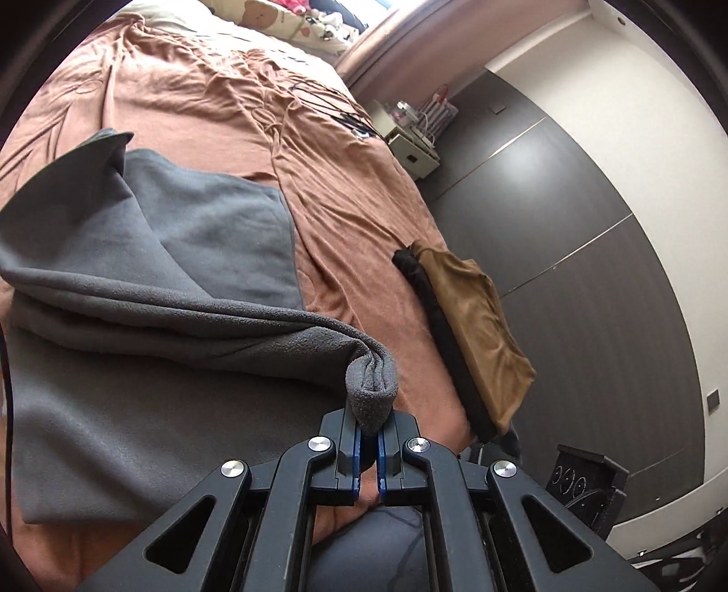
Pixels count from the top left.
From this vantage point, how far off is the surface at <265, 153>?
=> around 41.3 centimetres
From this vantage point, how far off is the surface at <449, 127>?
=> around 159.1 centimetres
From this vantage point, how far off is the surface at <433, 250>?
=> around 49.1 centimetres
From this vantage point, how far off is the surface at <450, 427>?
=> around 39.5 centimetres
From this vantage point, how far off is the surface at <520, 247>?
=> around 135.6 centimetres
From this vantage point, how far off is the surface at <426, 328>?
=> around 46.2 centimetres
